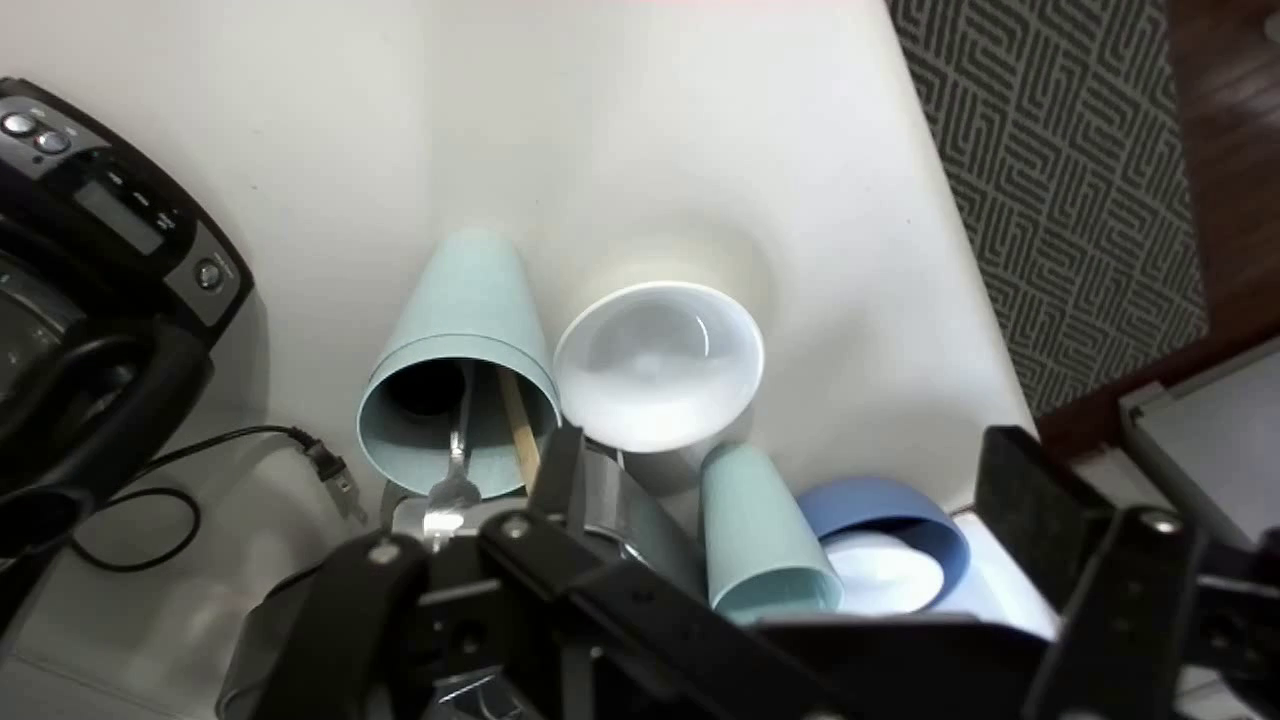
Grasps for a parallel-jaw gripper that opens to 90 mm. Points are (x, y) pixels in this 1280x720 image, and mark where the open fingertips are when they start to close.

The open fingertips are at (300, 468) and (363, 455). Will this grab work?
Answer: Yes

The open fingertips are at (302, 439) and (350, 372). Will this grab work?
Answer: No

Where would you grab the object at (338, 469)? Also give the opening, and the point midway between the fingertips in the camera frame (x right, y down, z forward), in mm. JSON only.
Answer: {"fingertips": [[308, 472], [361, 456]], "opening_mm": 39, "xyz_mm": [-214, 69, 508]}

